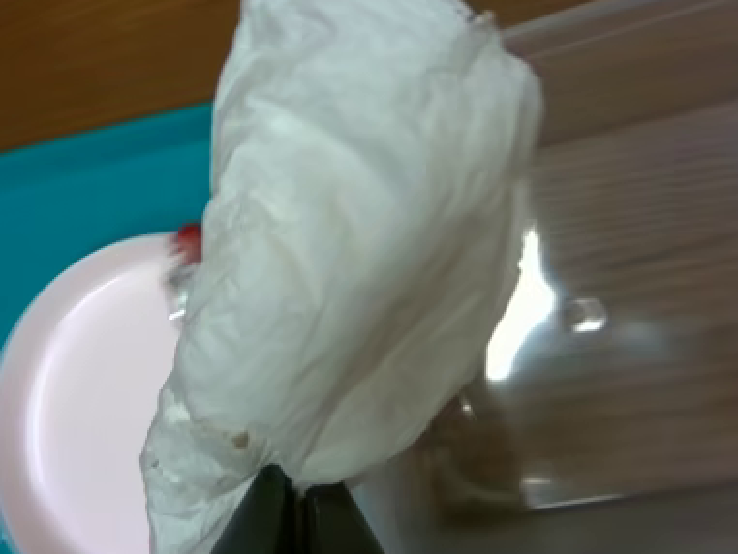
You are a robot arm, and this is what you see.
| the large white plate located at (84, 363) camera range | 32.8 cm |
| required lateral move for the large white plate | left |
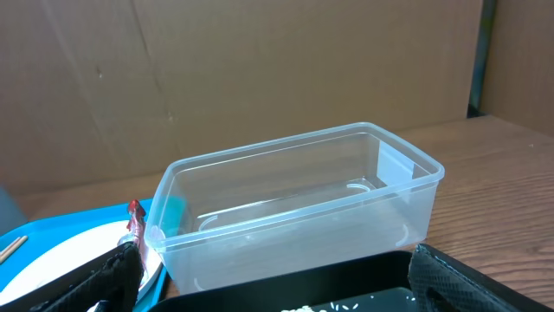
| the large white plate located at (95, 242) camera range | 40.7 cm |
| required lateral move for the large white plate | left |
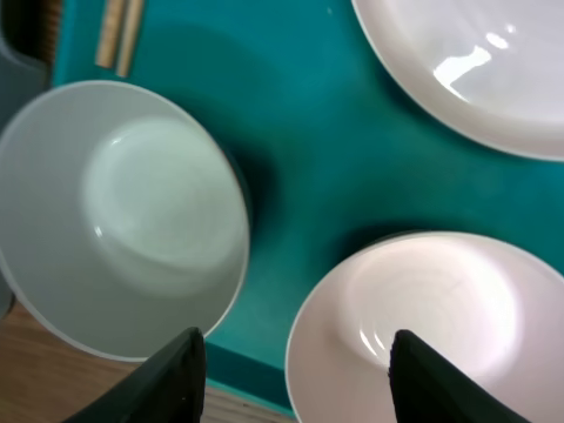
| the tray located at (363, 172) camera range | 18.7 cm |
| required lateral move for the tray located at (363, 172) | right |
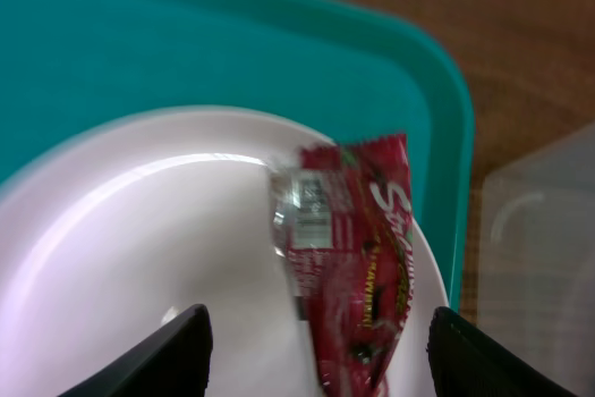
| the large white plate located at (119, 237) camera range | 15.0 cm |
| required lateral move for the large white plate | left |
